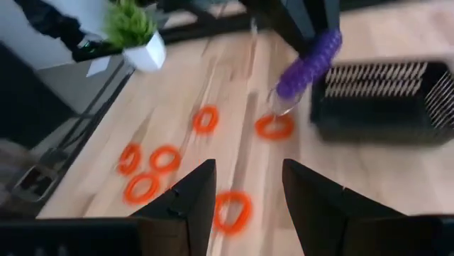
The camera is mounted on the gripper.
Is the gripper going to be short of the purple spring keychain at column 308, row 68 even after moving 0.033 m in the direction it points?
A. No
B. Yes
A.
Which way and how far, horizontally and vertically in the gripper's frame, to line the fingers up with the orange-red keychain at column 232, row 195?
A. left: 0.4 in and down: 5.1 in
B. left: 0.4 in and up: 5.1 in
A.
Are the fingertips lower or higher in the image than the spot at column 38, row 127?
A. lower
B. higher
A.
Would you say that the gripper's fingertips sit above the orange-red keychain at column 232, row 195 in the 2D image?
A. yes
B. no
A.
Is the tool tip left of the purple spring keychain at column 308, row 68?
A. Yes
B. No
A.
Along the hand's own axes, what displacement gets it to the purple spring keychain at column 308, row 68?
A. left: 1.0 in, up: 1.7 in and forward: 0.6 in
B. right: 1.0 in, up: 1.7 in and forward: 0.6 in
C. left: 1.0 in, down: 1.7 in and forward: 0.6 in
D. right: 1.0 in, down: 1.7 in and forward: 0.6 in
B.
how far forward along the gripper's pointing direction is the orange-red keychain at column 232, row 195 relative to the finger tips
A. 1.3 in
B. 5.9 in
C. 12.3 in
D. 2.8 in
B.
